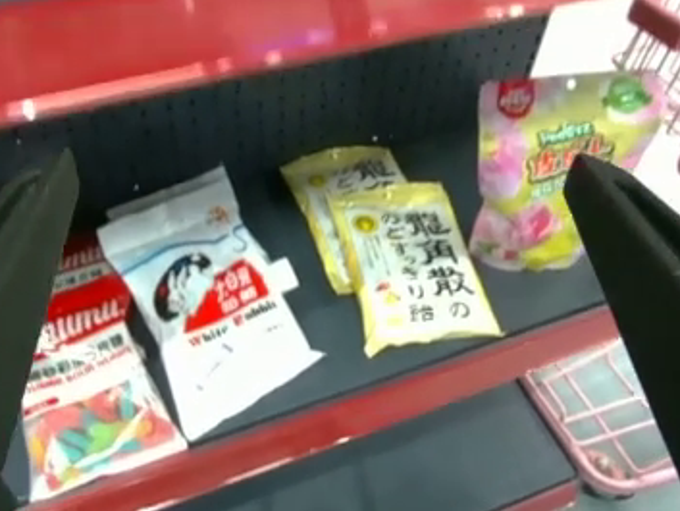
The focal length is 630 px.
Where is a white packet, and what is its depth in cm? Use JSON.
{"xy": [187, 257], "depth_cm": 60.1}
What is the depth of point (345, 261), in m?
0.64
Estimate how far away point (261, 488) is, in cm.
87.7
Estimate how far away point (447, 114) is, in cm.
78.3
